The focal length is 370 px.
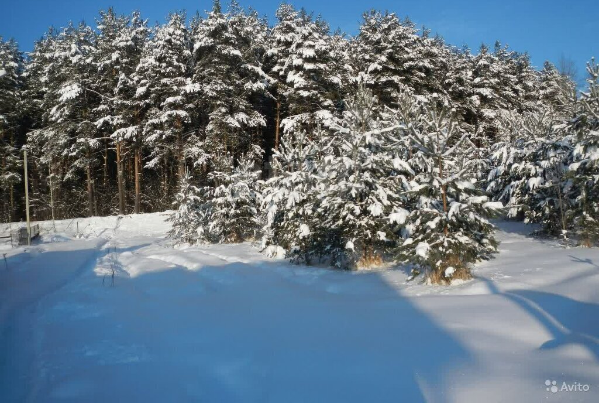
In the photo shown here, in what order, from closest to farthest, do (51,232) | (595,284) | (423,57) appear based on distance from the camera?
(595,284) → (51,232) → (423,57)

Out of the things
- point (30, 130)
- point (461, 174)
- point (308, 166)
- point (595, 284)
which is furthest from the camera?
point (30, 130)

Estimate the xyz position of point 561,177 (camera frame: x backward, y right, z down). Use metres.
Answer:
(-12.05, 8.62, -0.80)

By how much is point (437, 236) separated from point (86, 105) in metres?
30.1

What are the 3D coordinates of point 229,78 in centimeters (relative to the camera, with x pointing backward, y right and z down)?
(-2562, -494, -862)

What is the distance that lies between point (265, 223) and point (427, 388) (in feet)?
36.4

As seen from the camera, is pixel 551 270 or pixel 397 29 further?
pixel 397 29

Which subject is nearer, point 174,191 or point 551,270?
point 551,270

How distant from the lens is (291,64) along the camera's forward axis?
942 inches

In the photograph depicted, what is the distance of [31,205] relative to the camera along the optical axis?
111ft

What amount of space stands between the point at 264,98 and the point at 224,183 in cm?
1245

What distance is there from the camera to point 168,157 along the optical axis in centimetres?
3011

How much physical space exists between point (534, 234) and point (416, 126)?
6.63m

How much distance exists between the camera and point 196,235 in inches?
714

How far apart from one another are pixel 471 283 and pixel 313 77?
19.2 m

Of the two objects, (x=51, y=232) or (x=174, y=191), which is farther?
(x=174, y=191)

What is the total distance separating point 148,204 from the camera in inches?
1344

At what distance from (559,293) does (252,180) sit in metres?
14.2

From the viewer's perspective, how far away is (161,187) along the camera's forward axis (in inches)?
1305

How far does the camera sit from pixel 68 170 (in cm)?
3216

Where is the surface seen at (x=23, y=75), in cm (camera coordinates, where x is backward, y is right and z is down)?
(-3400, -2563, -1171)

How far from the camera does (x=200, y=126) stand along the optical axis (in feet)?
89.5

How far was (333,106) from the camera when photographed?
76.8 feet
